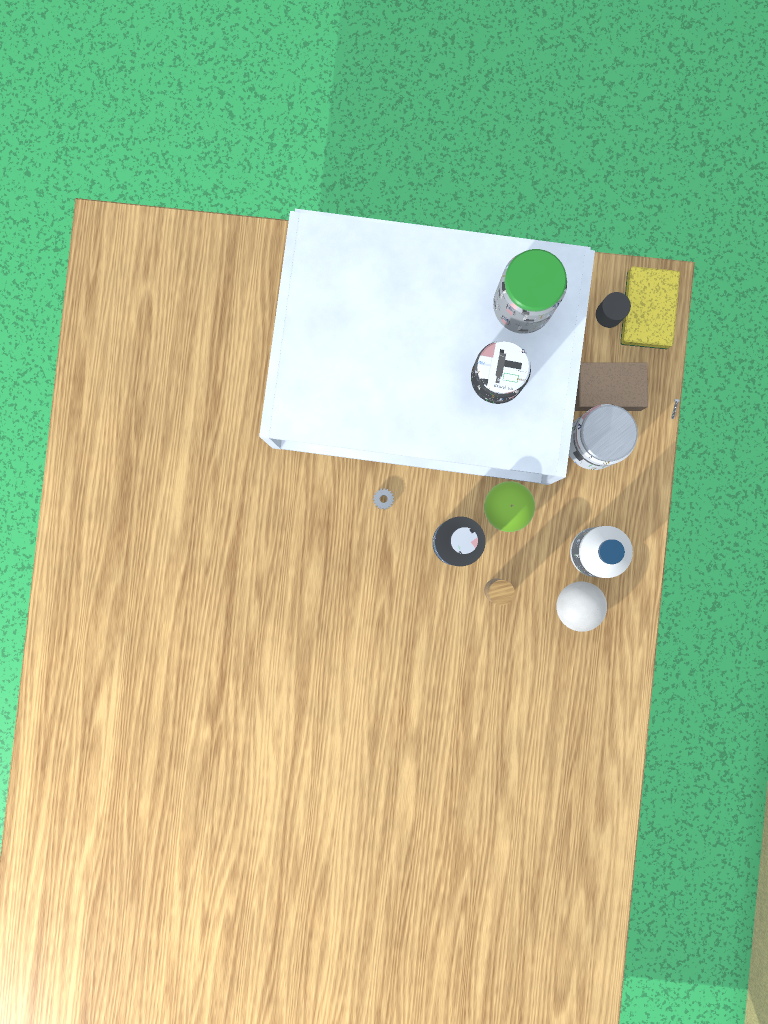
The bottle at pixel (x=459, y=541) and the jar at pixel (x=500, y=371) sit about 0.2 m from each other.
